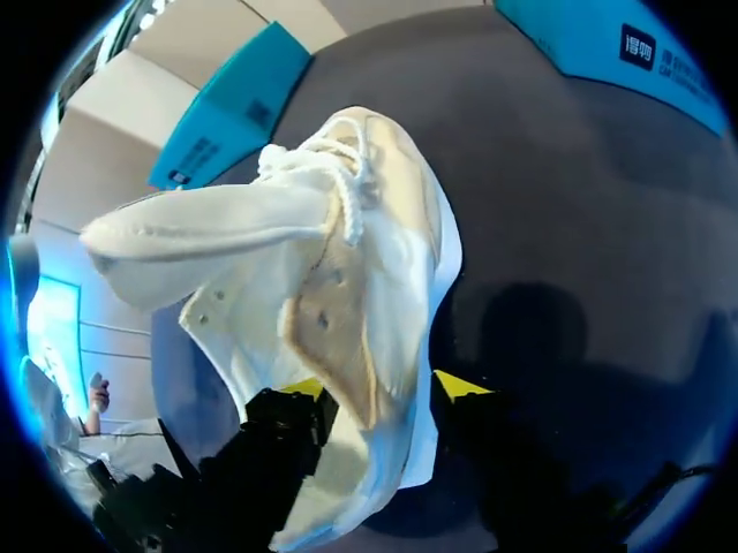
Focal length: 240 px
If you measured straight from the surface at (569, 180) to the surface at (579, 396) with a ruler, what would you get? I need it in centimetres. 15 cm
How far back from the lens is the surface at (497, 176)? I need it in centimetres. 15 cm
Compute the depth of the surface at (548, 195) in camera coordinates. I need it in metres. 0.13 m
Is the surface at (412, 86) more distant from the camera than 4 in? Yes
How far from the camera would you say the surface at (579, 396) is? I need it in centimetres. 10 cm
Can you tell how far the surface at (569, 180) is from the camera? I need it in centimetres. 13 cm
